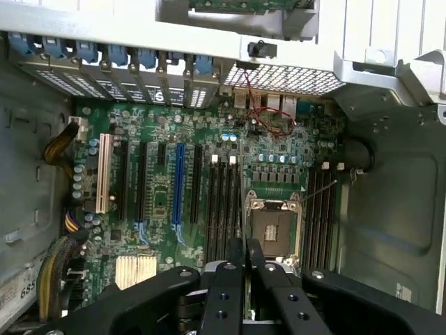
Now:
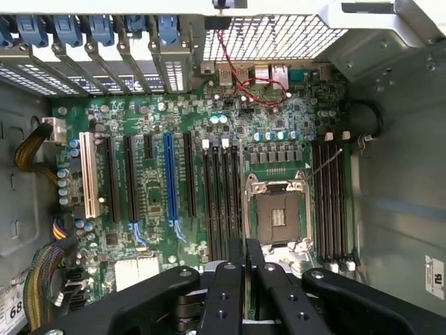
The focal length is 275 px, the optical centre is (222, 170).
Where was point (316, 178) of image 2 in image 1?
[309, 201]
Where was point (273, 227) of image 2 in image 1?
[265, 241]
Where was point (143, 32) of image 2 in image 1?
[181, 60]
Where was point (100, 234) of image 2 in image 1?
[105, 229]
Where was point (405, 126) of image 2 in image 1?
[393, 168]
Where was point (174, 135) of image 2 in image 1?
[186, 146]
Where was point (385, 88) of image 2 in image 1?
[380, 131]
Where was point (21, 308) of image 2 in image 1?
[29, 290]
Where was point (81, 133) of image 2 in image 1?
[102, 134]
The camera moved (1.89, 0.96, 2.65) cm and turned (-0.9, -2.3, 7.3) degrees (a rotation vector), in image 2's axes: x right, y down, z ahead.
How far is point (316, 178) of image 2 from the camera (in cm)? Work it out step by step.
Same point in image 1: (309, 201)
Lens distortion: small
Without the rotation = (309, 201) rotated by (0.9, 2.3, -7.3) degrees = (324, 185)
Disparity in x = 324 - 316 = 8 px, too small to triangulate
Depth by eye ≈ 31.4 cm
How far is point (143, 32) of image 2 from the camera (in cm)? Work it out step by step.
Same point in image 1: (181, 60)
Lens distortion: small
Without the rotation = (181, 60) rotated by (0.9, 2.3, -7.3) degrees = (178, 61)
Disparity in x = 178 - 143 = 35 px
Pixels from centre = 178 - 222 = -44 px
Depth = (focal length * move right - pixels from centre * move ahead) / disparity = (275 * 1.89 - (-44) * 2.65) / 35 = (519.75 - (-116.6)) / 35 = 636.35 / 35 = 18.2 cm
